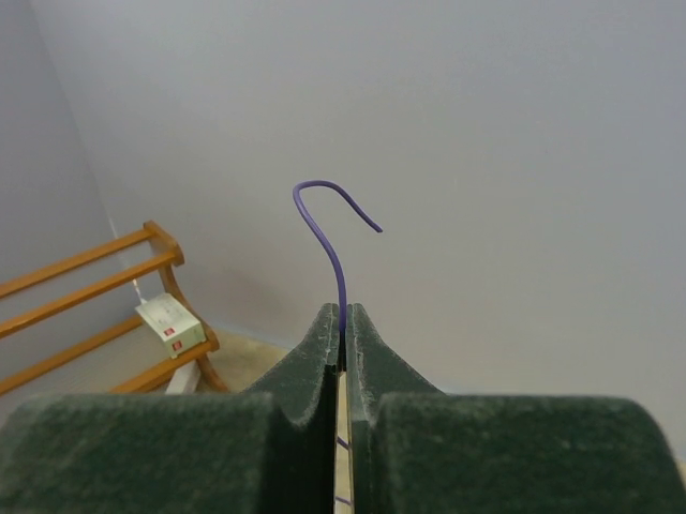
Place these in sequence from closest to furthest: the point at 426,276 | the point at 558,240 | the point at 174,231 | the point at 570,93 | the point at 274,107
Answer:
the point at 570,93
the point at 558,240
the point at 274,107
the point at 426,276
the point at 174,231

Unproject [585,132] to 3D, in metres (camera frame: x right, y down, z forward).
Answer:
(0.254, -0.131, 0.484)

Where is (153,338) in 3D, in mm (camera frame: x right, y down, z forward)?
(-286, 124, 702)

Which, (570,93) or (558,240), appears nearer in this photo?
(570,93)

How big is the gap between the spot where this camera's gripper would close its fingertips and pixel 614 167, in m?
0.46

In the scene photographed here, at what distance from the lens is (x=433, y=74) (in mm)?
516

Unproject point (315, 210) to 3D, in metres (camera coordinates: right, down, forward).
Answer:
(-0.040, -0.068, 0.681)

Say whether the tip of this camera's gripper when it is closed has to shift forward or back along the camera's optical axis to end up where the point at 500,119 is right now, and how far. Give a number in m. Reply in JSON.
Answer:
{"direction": "forward", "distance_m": 0.363}

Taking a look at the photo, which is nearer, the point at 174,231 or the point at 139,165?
the point at 139,165

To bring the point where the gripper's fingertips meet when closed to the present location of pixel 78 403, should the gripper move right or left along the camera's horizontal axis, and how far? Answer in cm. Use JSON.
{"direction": "left", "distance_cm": 1.9}

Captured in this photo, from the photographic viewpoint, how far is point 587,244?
1.790 ft

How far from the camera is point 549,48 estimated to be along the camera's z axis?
0.46 metres

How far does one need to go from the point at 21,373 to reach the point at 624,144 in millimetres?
804

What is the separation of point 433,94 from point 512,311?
309 mm

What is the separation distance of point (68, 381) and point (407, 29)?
63.7 centimetres

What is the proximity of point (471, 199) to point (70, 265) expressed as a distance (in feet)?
1.74

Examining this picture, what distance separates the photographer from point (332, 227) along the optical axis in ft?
2.25

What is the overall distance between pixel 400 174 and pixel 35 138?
598 millimetres

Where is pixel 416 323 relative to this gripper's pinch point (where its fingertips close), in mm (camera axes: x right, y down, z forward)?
(114, 86, 571)

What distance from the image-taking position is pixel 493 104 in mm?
507

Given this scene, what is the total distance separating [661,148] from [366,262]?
1.271 feet

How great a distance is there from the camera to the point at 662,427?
0.64 m

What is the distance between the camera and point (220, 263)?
2.732 feet

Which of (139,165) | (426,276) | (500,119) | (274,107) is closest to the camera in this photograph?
(500,119)

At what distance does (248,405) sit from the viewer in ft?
0.11

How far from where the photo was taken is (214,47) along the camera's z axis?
0.61m

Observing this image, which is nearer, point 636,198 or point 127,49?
point 636,198
